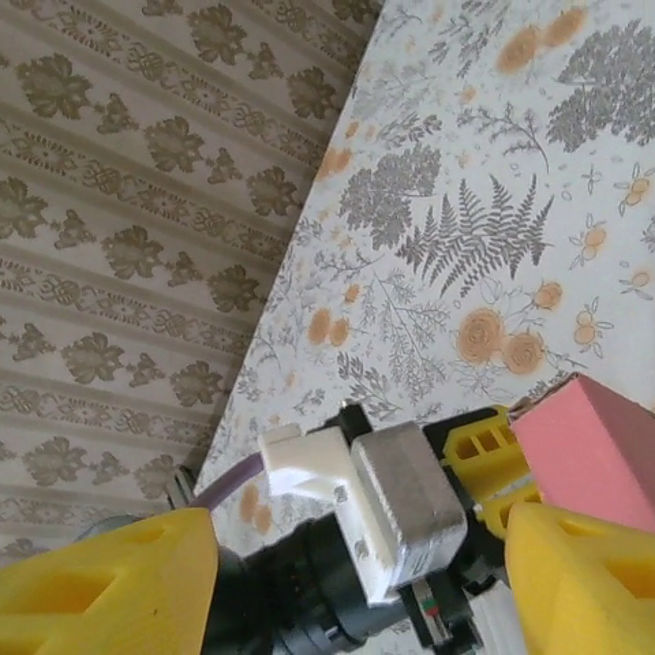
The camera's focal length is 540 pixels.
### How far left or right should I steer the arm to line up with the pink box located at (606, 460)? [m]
0.069m right

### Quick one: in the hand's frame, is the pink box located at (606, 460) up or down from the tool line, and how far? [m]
0.024m down

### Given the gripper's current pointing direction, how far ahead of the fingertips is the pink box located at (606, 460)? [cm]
4.7cm

